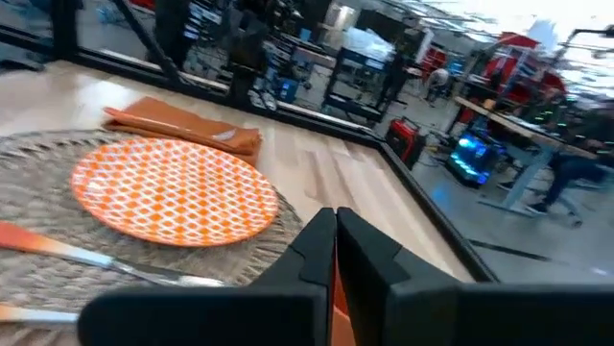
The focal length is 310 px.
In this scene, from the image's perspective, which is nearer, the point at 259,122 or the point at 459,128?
the point at 259,122

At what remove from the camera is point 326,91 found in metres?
3.593

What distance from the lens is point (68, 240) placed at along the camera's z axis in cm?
25.5

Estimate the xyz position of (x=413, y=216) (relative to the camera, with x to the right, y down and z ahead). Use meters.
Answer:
(0.184, 0.074, 0.530)

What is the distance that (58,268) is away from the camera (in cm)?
23.0

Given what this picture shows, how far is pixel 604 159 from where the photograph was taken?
2957 mm

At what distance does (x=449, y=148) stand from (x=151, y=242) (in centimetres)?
402.1

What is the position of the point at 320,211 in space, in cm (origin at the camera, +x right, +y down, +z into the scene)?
(0.5, 1.2, 10.0)

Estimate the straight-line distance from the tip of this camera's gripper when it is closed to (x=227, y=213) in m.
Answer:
0.253

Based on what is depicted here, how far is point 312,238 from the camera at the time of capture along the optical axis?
0.260 feet

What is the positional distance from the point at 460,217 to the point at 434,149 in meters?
1.381

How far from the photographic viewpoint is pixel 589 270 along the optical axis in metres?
2.604

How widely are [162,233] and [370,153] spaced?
586mm

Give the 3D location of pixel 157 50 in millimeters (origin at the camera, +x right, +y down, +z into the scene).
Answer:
(-324, -268, 668)

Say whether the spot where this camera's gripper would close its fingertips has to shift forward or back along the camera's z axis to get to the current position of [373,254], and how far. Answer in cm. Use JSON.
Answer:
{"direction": "back", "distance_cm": 3.9}

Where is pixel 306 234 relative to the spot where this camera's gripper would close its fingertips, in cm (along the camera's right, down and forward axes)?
(-1.1, -0.2, -2.8)

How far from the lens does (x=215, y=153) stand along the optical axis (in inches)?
17.67

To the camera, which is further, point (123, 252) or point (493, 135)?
point (493, 135)

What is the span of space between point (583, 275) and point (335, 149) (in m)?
2.941

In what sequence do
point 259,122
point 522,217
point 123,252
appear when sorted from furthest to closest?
point 522,217 → point 259,122 → point 123,252

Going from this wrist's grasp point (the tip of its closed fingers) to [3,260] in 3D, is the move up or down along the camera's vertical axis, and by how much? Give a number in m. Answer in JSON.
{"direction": "down", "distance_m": 0.044}

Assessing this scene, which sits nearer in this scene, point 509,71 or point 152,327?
point 152,327

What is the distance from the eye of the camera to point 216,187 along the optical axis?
38.3cm

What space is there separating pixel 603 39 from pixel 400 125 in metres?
2.369

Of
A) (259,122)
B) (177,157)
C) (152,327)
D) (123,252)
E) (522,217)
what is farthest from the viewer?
(522,217)

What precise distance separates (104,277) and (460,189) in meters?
3.707

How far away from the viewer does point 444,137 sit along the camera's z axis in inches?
151.39
